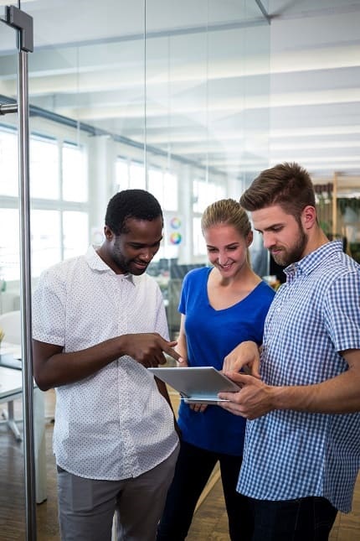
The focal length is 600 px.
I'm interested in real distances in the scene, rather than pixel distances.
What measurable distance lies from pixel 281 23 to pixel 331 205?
8232mm

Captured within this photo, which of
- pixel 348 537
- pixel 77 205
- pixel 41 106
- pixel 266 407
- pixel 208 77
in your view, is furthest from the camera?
pixel 208 77

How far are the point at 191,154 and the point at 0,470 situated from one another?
241cm

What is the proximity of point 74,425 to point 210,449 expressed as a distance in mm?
662

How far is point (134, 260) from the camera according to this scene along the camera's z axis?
1.61 metres

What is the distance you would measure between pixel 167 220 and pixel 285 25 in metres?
2.12

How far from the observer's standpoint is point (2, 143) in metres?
1.47

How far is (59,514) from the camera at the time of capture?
5.26 feet

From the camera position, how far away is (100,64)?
7.42ft

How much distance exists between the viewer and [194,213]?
3.57 meters

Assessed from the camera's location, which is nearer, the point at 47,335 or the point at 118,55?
the point at 47,335

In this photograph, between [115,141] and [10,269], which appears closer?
[10,269]

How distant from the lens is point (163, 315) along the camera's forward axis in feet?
5.81

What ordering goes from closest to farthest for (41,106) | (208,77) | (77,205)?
1. (41,106)
2. (77,205)
3. (208,77)

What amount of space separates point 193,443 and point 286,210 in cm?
96

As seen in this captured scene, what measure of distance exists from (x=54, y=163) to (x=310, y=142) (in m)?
9.02

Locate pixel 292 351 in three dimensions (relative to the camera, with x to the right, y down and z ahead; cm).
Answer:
(28, 20, 148)

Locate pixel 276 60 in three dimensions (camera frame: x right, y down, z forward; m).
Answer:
(0.88, -1.90, 5.41)

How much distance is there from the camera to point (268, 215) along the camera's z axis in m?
1.55

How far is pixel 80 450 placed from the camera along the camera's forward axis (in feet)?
5.09

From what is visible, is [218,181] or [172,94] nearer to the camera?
[172,94]

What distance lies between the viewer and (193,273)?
2.28 metres

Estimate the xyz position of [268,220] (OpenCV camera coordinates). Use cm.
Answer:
(23, -13, 155)
